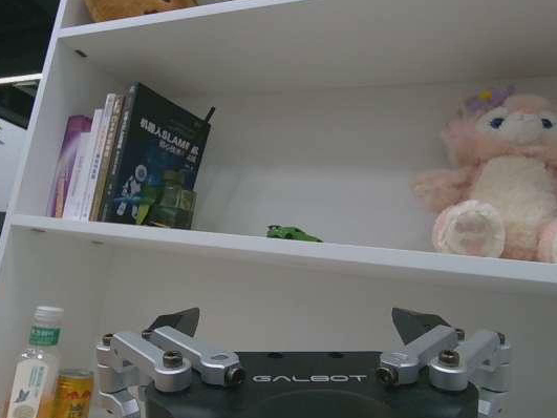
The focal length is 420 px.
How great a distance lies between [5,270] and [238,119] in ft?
1.62

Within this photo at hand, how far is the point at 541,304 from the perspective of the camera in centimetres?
57.5

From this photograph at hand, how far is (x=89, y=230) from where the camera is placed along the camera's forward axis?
60.2cm

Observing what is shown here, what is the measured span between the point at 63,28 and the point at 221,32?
0.31 m

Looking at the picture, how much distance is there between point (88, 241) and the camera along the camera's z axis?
0.82m

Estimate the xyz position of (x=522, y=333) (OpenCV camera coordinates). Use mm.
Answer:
(345, 176, 577)

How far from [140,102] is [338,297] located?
473 millimetres

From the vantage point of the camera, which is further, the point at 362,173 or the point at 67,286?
the point at 67,286

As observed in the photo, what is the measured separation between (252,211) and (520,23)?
498mm

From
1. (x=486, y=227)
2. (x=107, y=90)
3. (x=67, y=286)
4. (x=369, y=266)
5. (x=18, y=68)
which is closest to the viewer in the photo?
(x=486, y=227)

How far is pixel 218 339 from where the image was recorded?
0.74m

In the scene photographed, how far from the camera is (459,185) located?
53.7cm

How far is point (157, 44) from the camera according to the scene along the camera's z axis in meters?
0.71

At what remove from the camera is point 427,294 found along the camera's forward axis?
0.63m

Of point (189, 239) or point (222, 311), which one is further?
point (222, 311)

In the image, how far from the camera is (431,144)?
67.8 centimetres

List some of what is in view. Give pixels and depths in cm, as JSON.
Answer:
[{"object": "books", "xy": [133, 157], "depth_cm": 70.5}]

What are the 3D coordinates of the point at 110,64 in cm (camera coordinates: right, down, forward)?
(-32.9, -28.3, 80.7)
